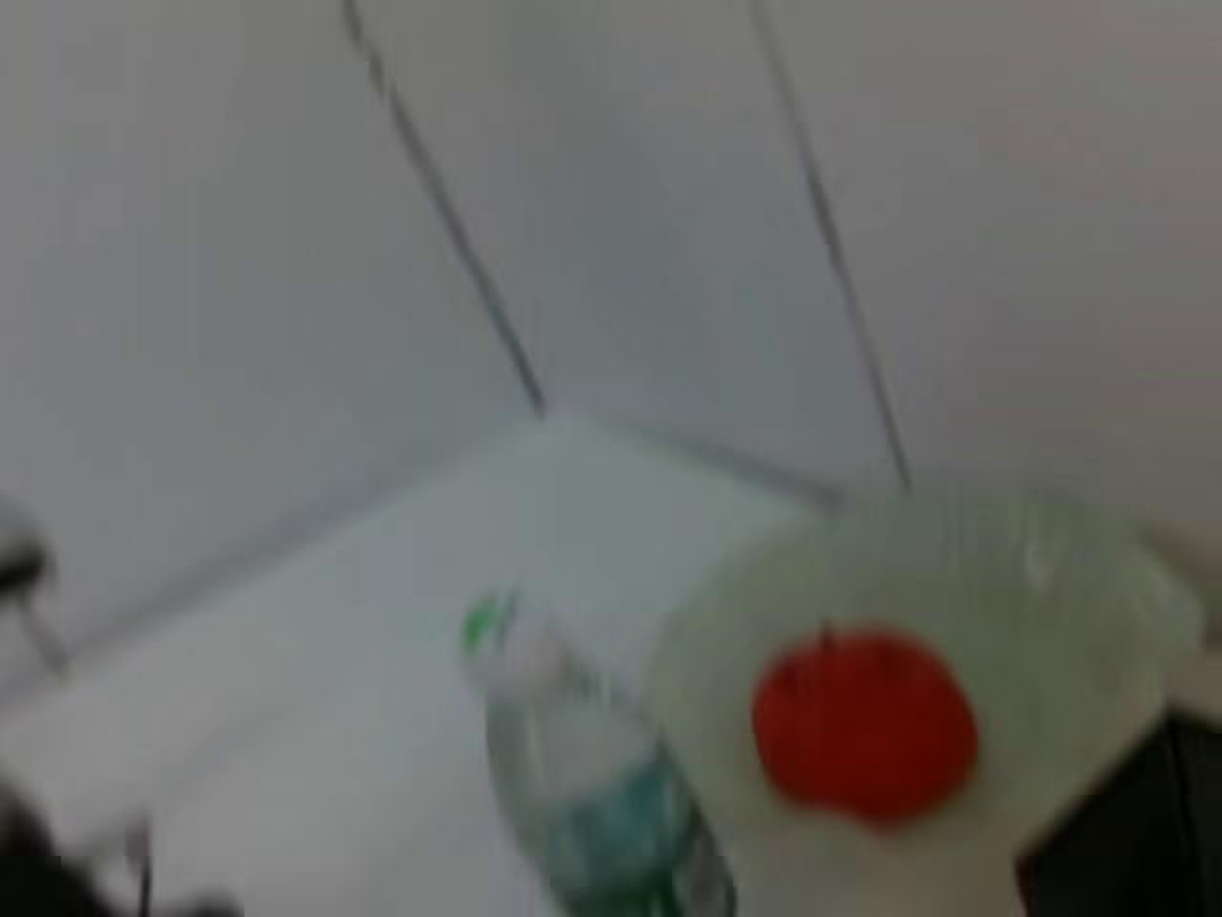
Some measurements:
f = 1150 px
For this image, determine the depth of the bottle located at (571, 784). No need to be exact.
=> Approximately 36 centimeters.
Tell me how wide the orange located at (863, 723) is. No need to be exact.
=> Approximately 8 centimeters.
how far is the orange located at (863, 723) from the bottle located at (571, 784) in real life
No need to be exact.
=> Approximately 13 centimeters.
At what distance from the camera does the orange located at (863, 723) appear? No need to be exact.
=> Approximately 43 centimeters.
